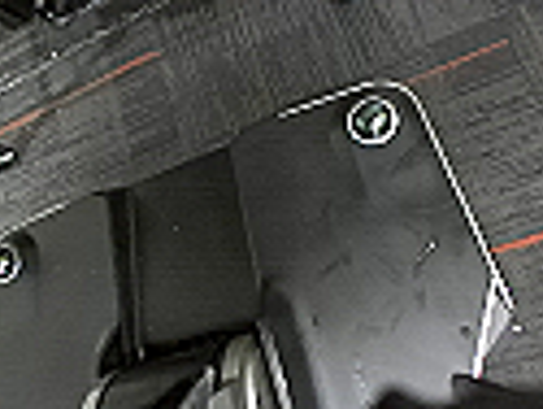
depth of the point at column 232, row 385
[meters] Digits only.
0.337
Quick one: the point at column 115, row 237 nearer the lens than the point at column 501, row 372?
Yes
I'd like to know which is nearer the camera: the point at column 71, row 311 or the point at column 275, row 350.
point at column 275, row 350
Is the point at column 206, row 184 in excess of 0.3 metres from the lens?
Yes
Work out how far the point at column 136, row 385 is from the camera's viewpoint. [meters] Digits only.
0.366
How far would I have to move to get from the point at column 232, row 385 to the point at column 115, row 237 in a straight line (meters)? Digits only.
0.281
